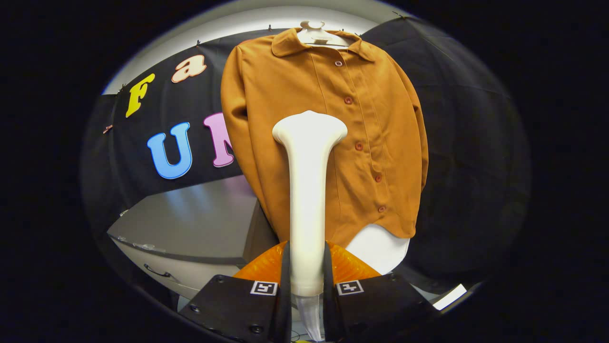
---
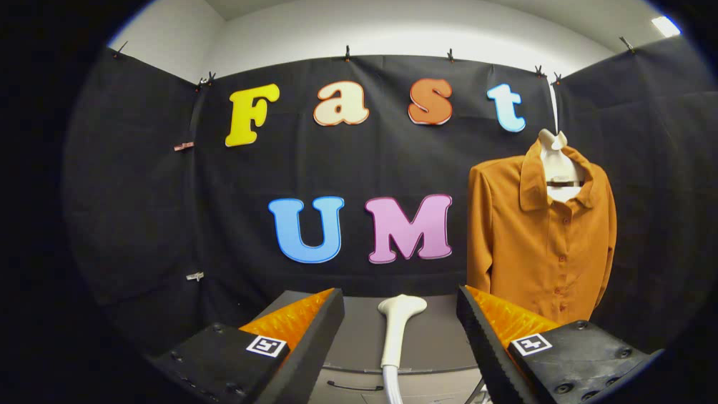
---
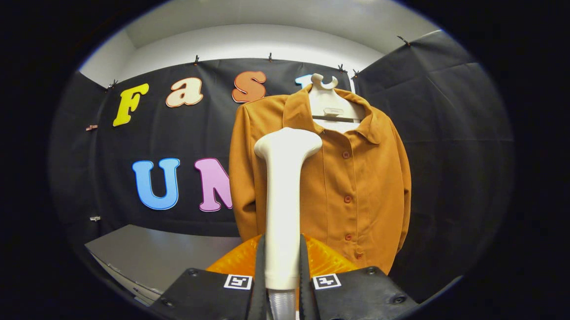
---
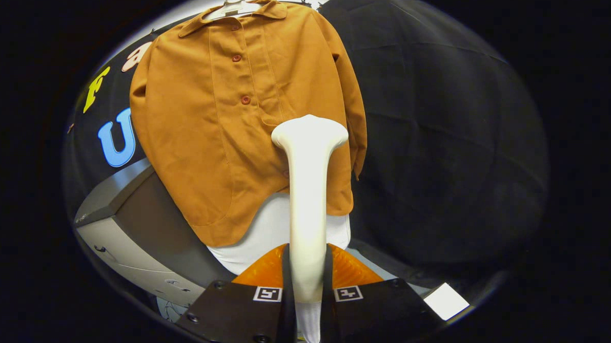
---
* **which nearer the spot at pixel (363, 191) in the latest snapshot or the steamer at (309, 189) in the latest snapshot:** The steamer at (309, 189) in the latest snapshot
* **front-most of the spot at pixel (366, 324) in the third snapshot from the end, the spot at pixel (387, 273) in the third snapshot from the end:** The spot at pixel (366, 324) in the third snapshot from the end
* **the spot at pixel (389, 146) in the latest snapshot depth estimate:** 624 millimeters
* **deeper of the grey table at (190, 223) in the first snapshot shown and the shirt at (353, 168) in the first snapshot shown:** The shirt
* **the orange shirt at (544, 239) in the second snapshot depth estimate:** 367 millimeters
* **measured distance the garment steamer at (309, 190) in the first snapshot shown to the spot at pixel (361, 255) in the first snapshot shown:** 325 millimeters
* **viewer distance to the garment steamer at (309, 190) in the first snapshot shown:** 134 millimeters
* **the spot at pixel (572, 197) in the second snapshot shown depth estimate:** 356 millimeters
